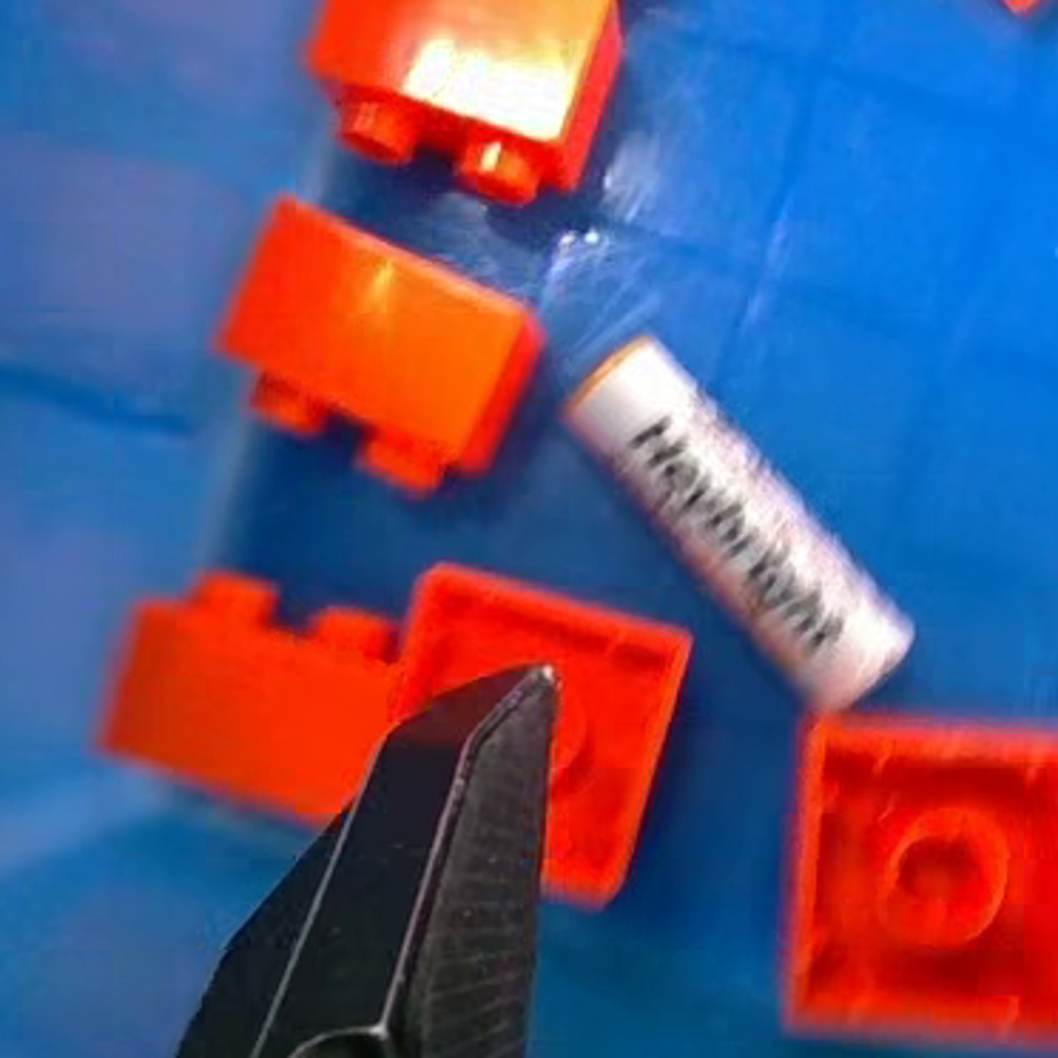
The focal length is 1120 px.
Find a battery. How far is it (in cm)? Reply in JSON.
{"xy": [738, 524], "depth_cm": 13.8}
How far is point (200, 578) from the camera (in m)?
0.137
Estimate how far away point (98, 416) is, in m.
0.133
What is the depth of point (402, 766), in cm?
7.8
